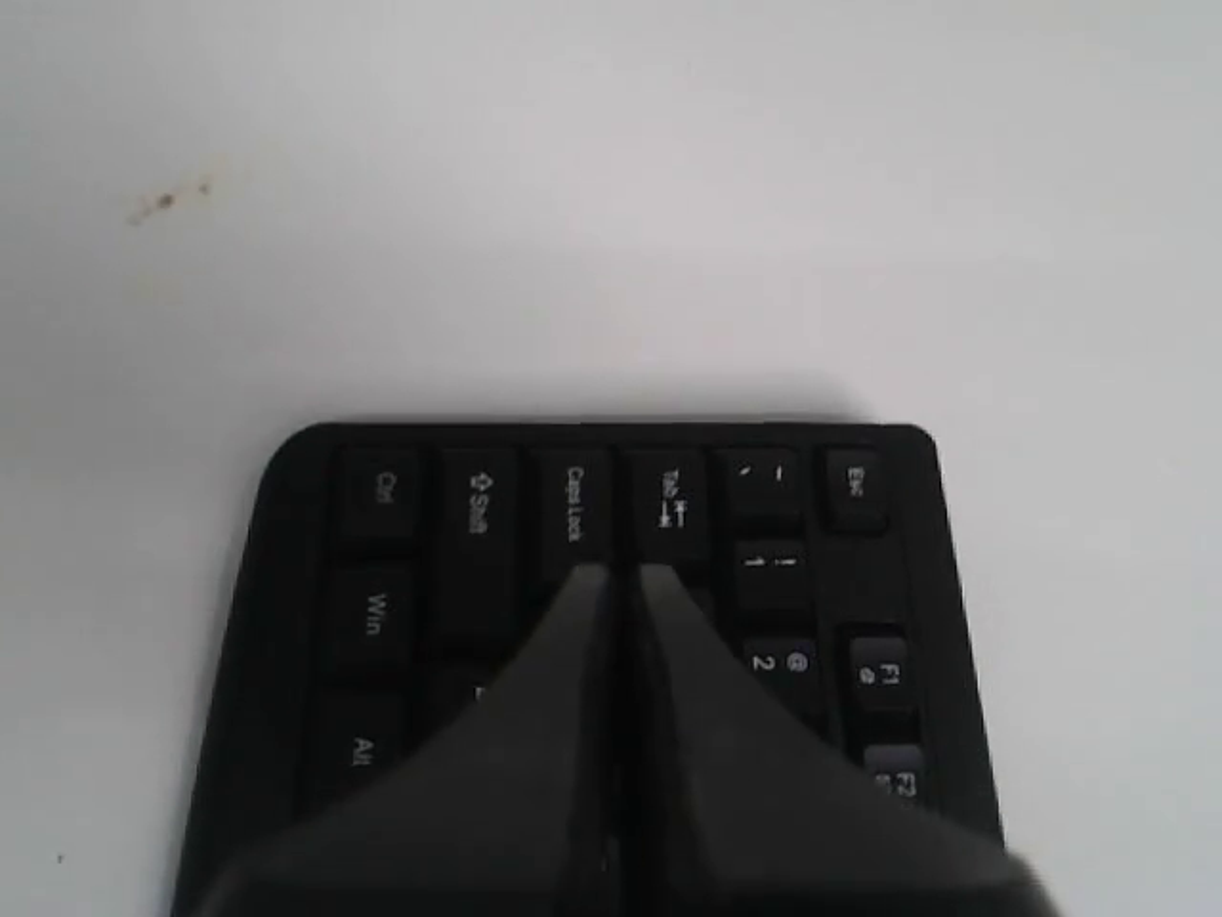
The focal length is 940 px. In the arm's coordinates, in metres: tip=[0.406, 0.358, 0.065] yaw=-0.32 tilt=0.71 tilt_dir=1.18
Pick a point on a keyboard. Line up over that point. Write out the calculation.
Keyboard: at (409, 554)
Spot straight below the gripper: (584, 716)
Offset right in the picture ≈ -0.036 m
Offset up in the picture ≈ 0.028 m
Picture right, in the arm's axes = (cos(yaw), sin(yaw)) = (cos(-0.32), sin(-0.32)) = (0.949, -0.315)
Picture up, in the arm's axes = (-sin(yaw), cos(yaw)) = (0.315, 0.949)
Move = offset right * picture right + offset up * picture up = -0.036 * (0.949, -0.315) + 0.028 * (0.315, 0.949) = (-0.025, 0.038) m
New position = tip + move = (0.406, 0.358) + (-0.025, 0.038) = (0.381, 0.396) m
Length of the move = sqrt((-0.025)^2 + 0.038^2) = 0.045 m
Lined up before moving (within 0.02 m)? 0.045 >= 0.02, so no
